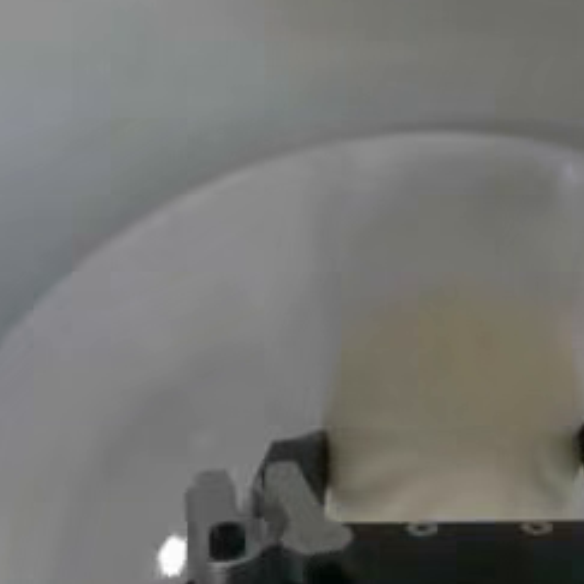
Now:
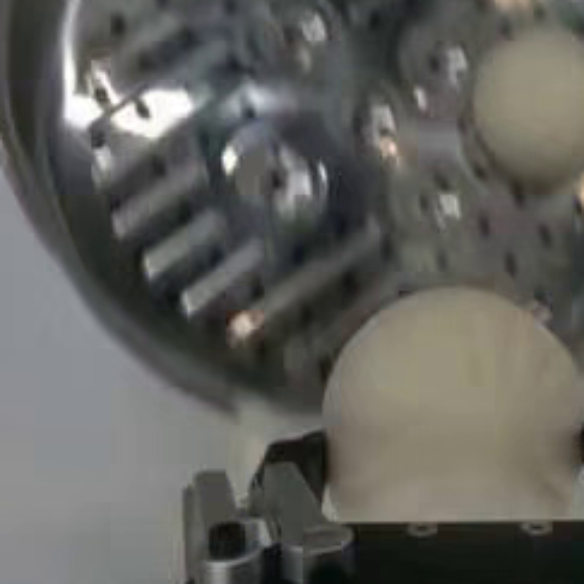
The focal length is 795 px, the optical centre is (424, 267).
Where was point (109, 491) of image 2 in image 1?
[103, 21]
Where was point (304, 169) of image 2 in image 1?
out of view
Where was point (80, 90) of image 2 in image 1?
out of view
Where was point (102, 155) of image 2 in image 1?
out of view
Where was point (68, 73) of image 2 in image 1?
out of view
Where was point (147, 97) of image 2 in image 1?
out of view
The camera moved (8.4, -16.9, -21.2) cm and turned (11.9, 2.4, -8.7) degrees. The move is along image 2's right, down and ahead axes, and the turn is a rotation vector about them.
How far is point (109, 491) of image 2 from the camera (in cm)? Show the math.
In image 1: (103, 21)
Lens distortion: small
With the camera's turn undone = (103, 21) rotated by (-11.9, -2.4, 8.7) degrees = (108, 144)
Parallax in y = 144 - 491 = -347 px
Pixels from centre = 144 - 267 = -123 px
Depth = (focal length × move down - pixels from centre × move ahead) / parallax = (795 × (-16.9) - (-123) × (-21.2)) / (-347) = (-13435.5 - 2607.6) / (-347) = -16043.1 / (-347) = 46.2 cm
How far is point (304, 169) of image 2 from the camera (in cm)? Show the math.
In image 1: out of view, so can't triangulate
Estimated depth ≈ 37.6 cm
